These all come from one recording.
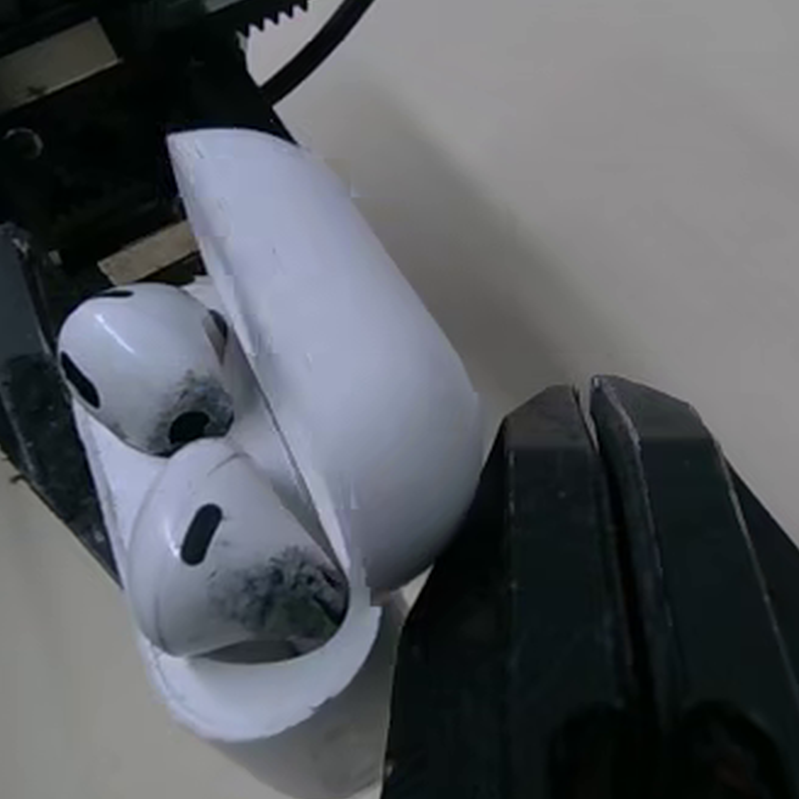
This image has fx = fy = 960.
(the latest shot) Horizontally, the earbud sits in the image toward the left.
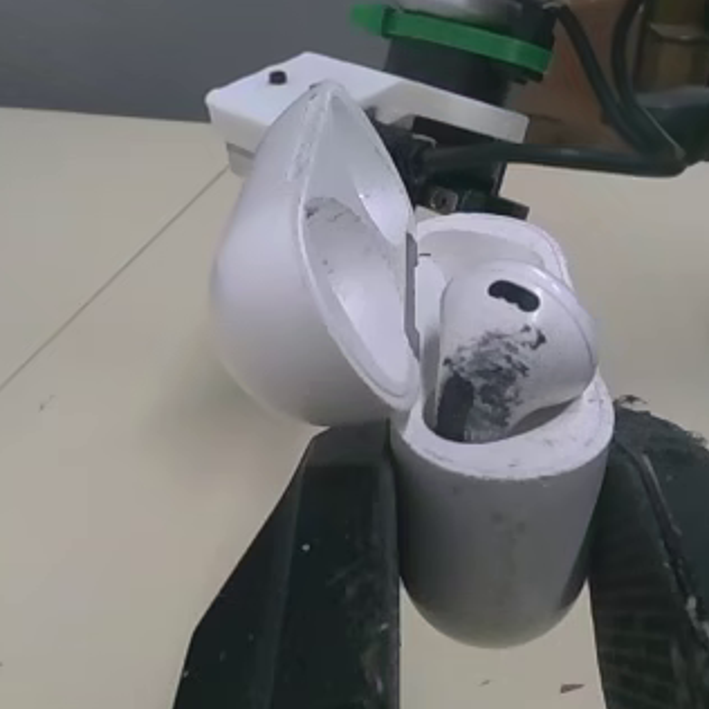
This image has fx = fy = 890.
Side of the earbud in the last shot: right.
